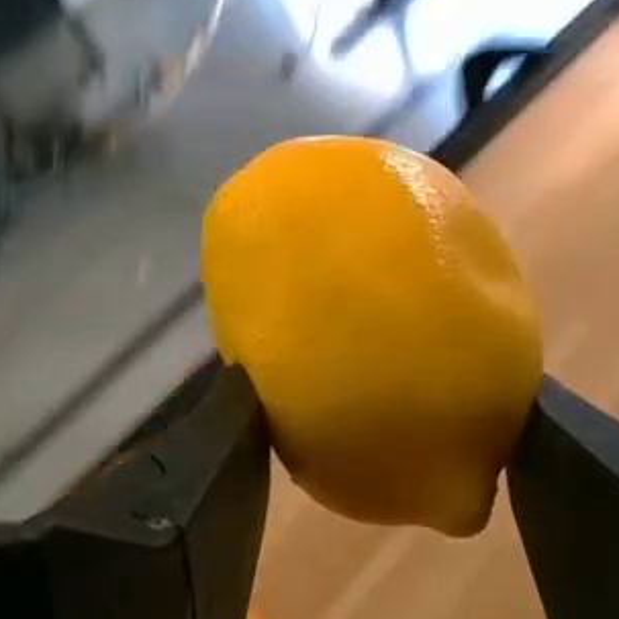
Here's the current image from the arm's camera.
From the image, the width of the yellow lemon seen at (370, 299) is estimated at four centimetres.
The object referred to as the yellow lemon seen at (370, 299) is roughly six centimetres long.
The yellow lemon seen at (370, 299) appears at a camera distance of nine centimetres.
